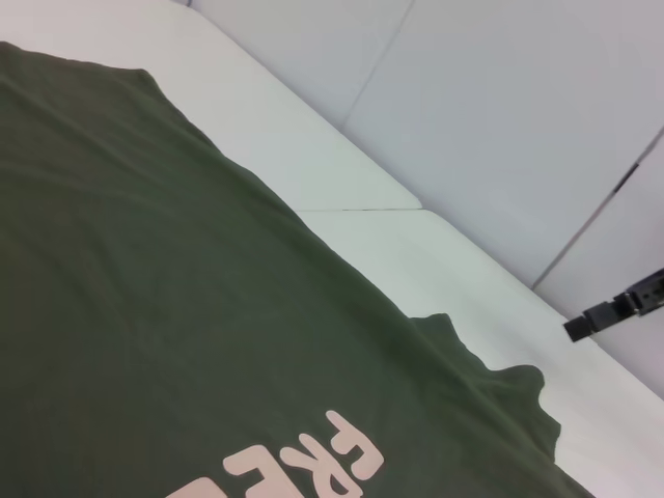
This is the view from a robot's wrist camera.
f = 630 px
Along the viewing direction, how far away is the spot at 292,224 (centimetres)? Round it.
Answer: 59
Along the viewing direction, how far away is the spot at 544,402 (centimetres)? Round it.
Answer: 58
Along the viewing direction, how far away is the spot at 17,157 (centimetres)? Round it.
Answer: 46
Along the viewing direction, how far away is the spot at 450,208 (centimetres)? Round it.
Answer: 89
Along the viewing direction, how far away is the spot at 222,120 (centimetres)? Round it.
Answer: 74
Along the viewing direction, how far away is the spot at 155,40 (centimetres)? Round it.
Answer: 85
